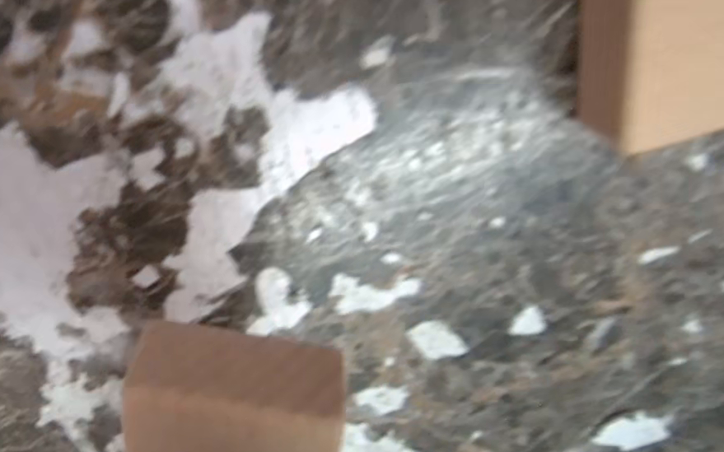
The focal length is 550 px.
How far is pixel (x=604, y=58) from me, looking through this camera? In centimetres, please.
Close to 10.4 centimeters.
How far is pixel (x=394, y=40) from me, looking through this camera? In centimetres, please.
Close to 9.9 centimeters.
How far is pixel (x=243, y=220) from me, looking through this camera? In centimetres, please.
Close to 10.6 centimeters.
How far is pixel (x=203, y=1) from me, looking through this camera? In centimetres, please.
Close to 8.6 centimeters.
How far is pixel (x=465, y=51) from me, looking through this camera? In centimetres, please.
Close to 10.3 centimeters.
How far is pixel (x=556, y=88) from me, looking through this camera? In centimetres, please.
Close to 11.2 centimeters.
